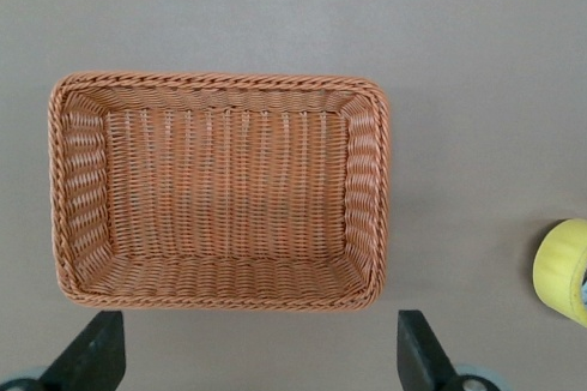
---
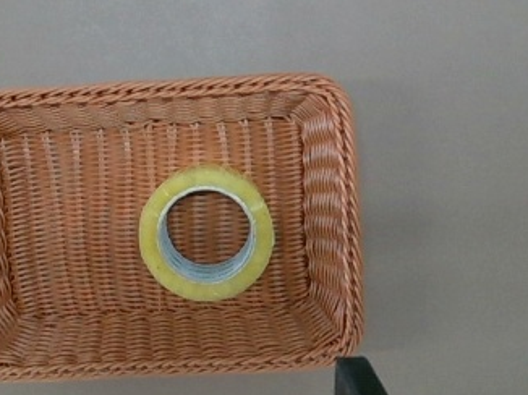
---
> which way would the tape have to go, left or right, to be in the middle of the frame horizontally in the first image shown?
left
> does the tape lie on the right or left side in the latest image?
left
